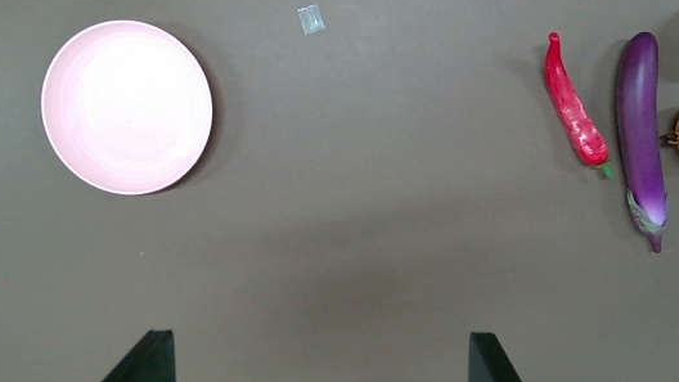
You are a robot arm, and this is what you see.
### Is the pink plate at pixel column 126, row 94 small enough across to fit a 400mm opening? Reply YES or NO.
YES.

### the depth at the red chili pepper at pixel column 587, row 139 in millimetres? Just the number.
554

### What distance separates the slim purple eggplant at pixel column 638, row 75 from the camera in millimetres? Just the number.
530

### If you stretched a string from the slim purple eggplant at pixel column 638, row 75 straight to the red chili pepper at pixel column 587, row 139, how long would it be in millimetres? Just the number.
85

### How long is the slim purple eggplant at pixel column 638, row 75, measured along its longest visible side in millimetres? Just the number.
225

